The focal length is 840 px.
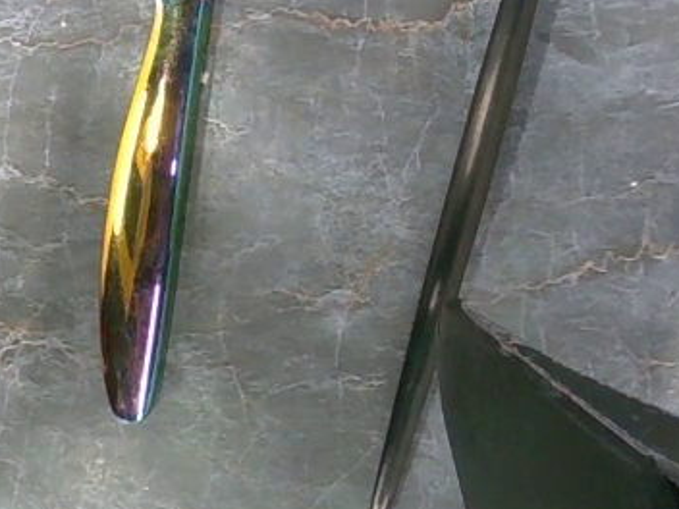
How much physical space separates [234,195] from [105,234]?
0.107ft

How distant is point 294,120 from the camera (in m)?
0.18

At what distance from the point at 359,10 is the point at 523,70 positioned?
0.04 meters

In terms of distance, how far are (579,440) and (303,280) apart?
96mm

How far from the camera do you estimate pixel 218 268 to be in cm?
18.8

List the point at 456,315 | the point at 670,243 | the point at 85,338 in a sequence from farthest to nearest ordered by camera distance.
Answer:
the point at 85,338 → the point at 670,243 → the point at 456,315

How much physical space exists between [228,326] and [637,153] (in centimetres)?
9.2

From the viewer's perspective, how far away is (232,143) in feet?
0.60

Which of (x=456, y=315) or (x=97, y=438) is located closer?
(x=456, y=315)

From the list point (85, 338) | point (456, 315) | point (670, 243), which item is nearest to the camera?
point (456, 315)

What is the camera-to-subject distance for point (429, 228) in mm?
180

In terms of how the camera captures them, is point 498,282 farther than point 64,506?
No

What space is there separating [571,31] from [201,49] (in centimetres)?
7.7

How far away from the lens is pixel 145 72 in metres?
0.18

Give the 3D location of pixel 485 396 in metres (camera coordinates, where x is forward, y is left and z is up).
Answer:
(0.129, -0.021, -0.021)

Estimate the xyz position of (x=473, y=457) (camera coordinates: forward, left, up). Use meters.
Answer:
(0.135, -0.020, -0.032)

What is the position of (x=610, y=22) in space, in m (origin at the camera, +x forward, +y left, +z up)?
(0.171, -0.052, 0.046)

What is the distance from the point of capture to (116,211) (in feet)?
0.61

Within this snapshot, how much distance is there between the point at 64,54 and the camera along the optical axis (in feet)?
0.61

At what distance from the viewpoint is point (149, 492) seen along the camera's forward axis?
0.20 m

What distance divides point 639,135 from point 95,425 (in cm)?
13.6

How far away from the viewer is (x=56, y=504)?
0.658 feet
